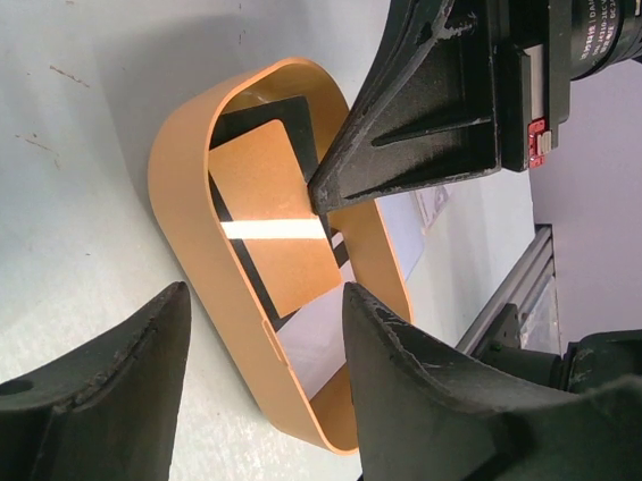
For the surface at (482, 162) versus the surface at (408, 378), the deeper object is the surface at (482, 162).
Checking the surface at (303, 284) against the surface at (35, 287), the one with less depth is the surface at (35, 287).
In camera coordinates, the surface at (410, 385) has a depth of eight centimetres.
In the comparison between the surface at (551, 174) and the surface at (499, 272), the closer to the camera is the surface at (499, 272).
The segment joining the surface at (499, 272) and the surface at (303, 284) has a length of thirty-nine centimetres.
